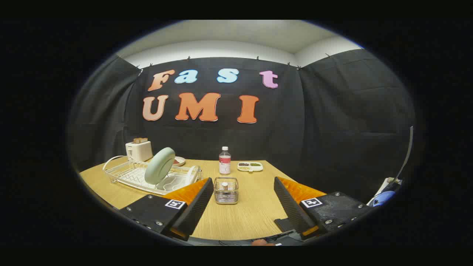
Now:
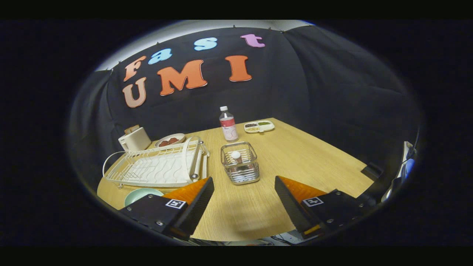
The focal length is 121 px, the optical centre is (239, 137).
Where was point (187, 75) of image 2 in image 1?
[203, 107]
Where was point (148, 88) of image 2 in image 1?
[167, 107]
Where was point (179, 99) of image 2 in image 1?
[190, 126]
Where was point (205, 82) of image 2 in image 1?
[216, 118]
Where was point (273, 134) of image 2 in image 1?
[260, 175]
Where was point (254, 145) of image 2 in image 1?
[240, 181]
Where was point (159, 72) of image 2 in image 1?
[180, 95]
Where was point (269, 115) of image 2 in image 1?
[261, 157]
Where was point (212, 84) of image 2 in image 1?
[221, 121]
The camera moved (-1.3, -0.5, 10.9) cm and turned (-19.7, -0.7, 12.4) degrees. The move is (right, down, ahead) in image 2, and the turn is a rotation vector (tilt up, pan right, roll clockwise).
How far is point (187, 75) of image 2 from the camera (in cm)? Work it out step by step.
In image 1: (203, 107)
Lens distortion: too large to triangulate
Depth by eye ≈ 65.8 cm
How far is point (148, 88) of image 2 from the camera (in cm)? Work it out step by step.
In image 1: (167, 107)
Lens distortion: too large to triangulate
Depth by eye ≈ 63.9 cm
